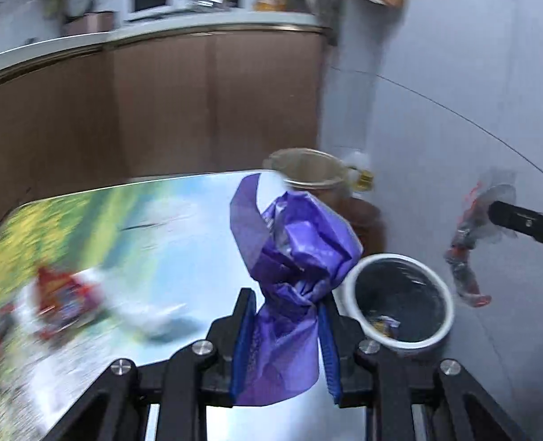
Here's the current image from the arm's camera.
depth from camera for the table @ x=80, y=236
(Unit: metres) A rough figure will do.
0.34 m
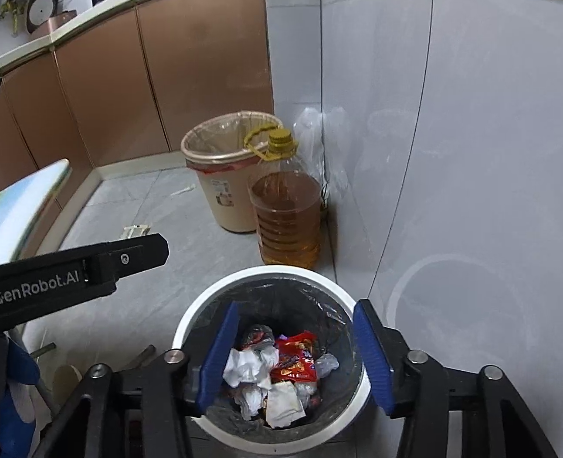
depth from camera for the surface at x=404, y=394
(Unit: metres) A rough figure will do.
0.06 m
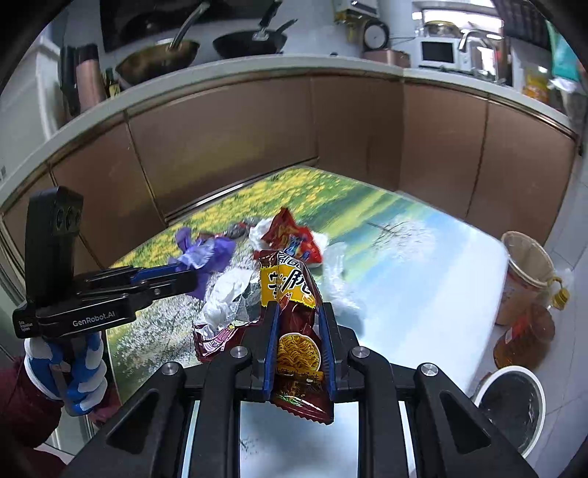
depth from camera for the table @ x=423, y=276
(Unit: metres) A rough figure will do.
0.28 m
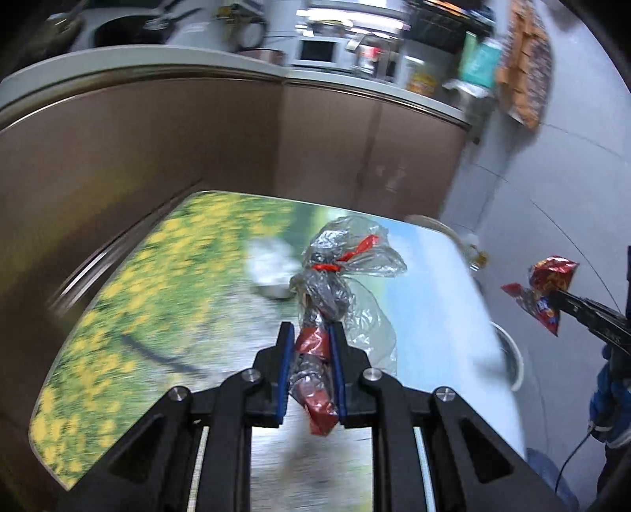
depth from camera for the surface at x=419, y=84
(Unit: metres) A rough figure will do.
1.08 m
